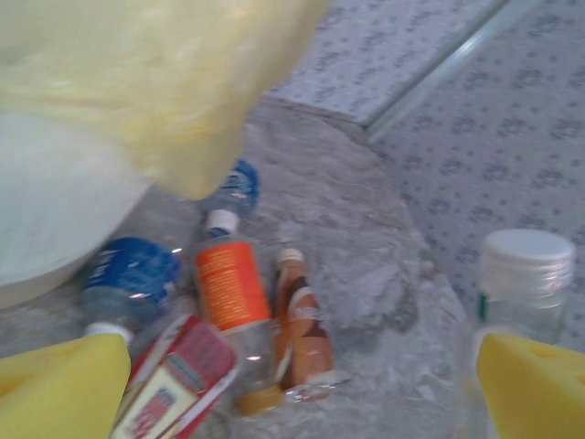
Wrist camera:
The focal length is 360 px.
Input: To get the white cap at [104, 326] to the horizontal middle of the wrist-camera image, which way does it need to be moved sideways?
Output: Right.
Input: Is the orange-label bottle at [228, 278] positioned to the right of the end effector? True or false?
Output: False.
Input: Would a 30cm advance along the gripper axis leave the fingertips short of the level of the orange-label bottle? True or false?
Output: False.
